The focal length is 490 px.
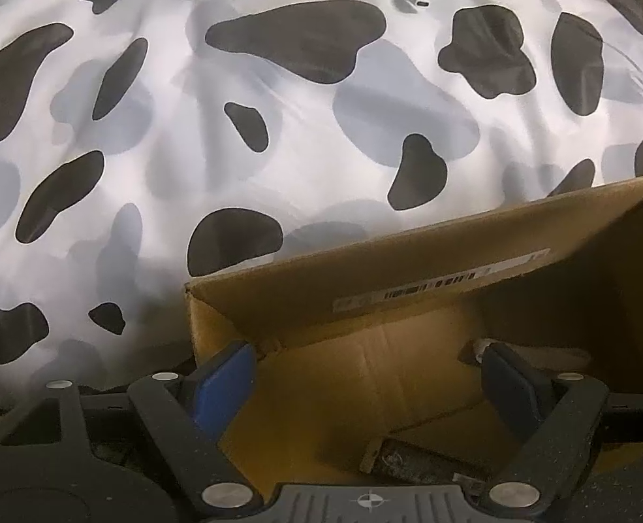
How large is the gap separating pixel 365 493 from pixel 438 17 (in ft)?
0.956

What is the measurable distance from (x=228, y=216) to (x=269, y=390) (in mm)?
148

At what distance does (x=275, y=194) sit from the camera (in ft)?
0.802

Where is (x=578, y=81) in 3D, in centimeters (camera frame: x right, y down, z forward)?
(16.5, -11.6, 26.7)

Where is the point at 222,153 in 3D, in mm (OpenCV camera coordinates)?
(-51, -55, 243)

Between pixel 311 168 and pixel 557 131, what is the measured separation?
154 millimetres

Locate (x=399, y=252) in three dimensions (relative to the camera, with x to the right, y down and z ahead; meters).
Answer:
(0.034, -0.004, 0.214)

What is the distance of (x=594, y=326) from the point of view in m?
0.315

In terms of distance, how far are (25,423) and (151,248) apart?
0.170 m

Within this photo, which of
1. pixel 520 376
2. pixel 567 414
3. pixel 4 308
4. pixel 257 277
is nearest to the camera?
pixel 567 414

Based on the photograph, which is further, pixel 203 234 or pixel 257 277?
pixel 203 234

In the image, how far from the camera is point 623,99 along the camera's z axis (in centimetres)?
26.7

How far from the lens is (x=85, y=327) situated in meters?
0.261

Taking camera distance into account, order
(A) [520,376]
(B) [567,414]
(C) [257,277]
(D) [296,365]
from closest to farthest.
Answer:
(B) [567,414] < (A) [520,376] < (C) [257,277] < (D) [296,365]

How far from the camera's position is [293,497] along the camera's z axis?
0.065 meters

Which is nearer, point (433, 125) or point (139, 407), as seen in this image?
point (139, 407)

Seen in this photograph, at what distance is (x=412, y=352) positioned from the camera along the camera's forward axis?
348mm

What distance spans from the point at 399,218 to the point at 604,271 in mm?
154

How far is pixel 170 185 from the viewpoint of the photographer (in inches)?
9.41

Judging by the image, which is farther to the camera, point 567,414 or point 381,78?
point 381,78

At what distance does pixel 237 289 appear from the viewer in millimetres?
210

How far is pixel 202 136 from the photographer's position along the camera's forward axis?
24.3cm

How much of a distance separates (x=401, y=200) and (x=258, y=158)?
3.11 inches
